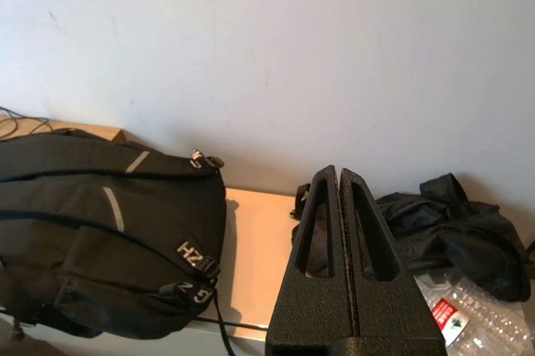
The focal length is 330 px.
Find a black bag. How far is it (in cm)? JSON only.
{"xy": [103, 209], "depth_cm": 46.3}
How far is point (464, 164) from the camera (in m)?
0.689
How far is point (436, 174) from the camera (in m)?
0.718
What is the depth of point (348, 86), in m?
0.599
